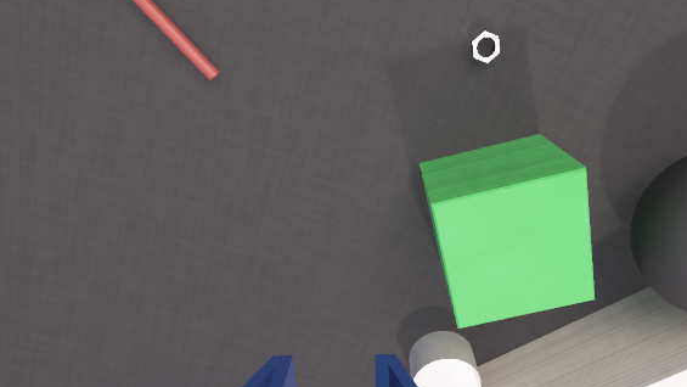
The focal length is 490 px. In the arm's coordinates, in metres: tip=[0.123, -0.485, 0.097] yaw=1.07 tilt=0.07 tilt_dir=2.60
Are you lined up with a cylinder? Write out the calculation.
Cylinder: pixel (445, 370)
Where the gripper would land: (355, 196)
Gap right in the picture ≈ 0.040 m
Gap up in the picture ≈ -0.076 m
Picture right, in the arm's axes = (cos(yaw), sin(yaw)) = (cos(1.07), sin(1.07)) = (0.480, 0.877)
Picture up, in the arm's axes = (-sin(yaw), cos(yaw)) = (-0.877, 0.480)
Move = gap right · picture right + gap up · picture up = 0.040 · (0.480, 0.877) + (-0.076) · (-0.877, 0.480) = (0.086, -0.001) m
Target = tip + move = (0.123, -0.485) + (0.086, -0.001) = (0.209, -0.486) m
Length of the move = √(0.086² + (-0.001)²) = 0.086 m
Lined up (within 0.02 m)? 0.086 ≥ 0.02, so no
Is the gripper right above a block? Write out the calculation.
Block: pixel (511, 229)
Where the gripper would land: (355, 196)
Gap right in the picture ≈ 0.054 m
Gap up in the picture ≈ 0.006 m (measured parallel to the ground, though from here the point appears below the landing spot)
Picture right, in the arm's axes = (cos(yaw), sin(yaw)) = (cos(1.07), sin(1.07)) = (0.480, 0.877)
Picture up, in the arm's axes = (-sin(yaw), cos(yaw)) = (-0.877, 0.480)
Move = gap right · picture right + gap up · picture up = 0.054 · (0.480, 0.877) + 0.006 · (-0.877, 0.480) = (0.021, 0.050) m
Target = tip + move = (0.123, -0.485) + (0.021, 0.050) = (0.144, -0.435) m
Length of the move = √(0.021² + 0.050²) = 0.054 m
Lined up (within 0.02 m)? 0.054 ≥ 0.02, so no
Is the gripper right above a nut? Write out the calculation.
Nut: pixel (494, 50)
Where the gripper would land: (355, 196)
Gap right in the picture ≈ 0.053 m
Gap up in the picture ≈ 0.057 m
Picture right, in the arm's axes = (cos(yaw), sin(yaw)) = (cos(1.07), sin(1.07)) = (0.480, 0.877)
Picture up, in the arm's axes = (-sin(yaw), cos(yaw)) = (-0.877, 0.480)
Move = gap right · picture right + gap up · picture up = 0.053 · (0.480, 0.877) + 0.057 · (-0.877, 0.480) = (-0.025, 0.074) m
Target = tip + move = (0.123, -0.485) + (-0.025, 0.074) = (0.098, -0.411) m
Length of the move = √((-0.025)² + 0.074²) = 0.078 m
Lined up (within 0.02 m)? 0.078 ≥ 0.02, so no
